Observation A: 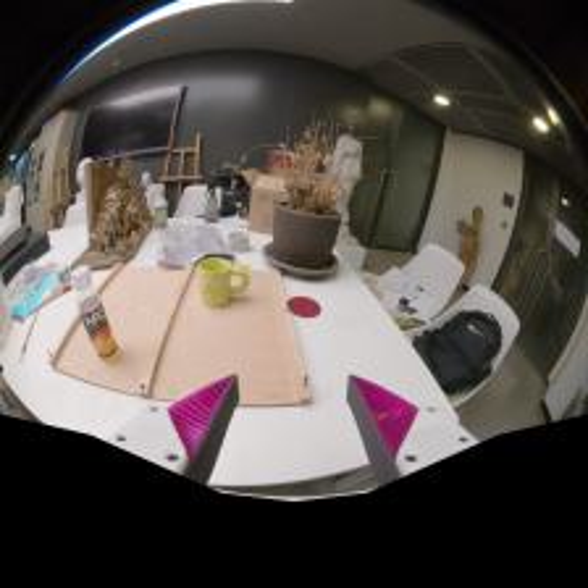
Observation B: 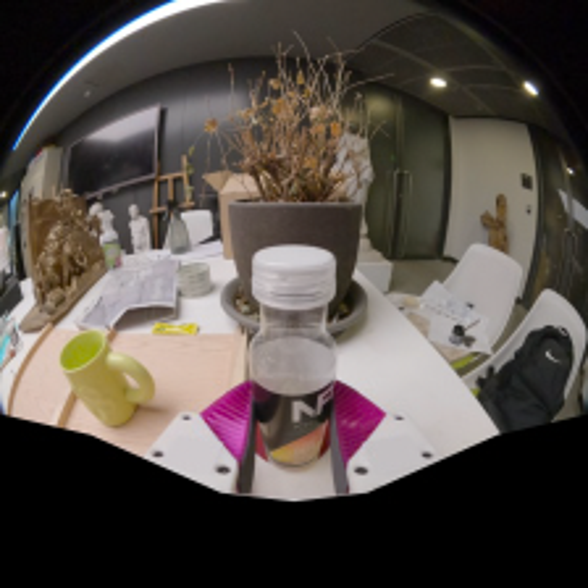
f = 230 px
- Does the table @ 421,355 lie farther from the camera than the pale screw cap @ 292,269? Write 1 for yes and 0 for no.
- 1
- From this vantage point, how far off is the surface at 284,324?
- 0.10 m
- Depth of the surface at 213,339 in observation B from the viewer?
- 0.34 m
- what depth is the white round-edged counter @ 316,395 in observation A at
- 0.38 m
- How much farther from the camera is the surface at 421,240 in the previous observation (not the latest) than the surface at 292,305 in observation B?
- 3.72 m
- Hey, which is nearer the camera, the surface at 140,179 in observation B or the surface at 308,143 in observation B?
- the surface at 308,143 in observation B
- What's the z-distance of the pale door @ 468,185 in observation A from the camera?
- 2.59 m
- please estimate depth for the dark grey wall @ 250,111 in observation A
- 1.95 m
